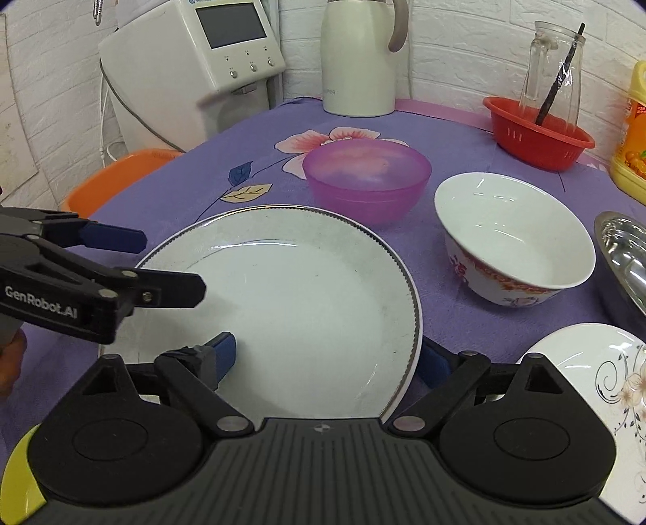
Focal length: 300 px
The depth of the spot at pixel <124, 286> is 103 mm.
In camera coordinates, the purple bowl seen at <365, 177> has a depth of 263 mm.
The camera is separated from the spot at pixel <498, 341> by 153 mm.
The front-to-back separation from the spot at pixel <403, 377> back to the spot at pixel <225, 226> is 78 mm.
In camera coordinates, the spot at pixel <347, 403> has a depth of 119 mm.
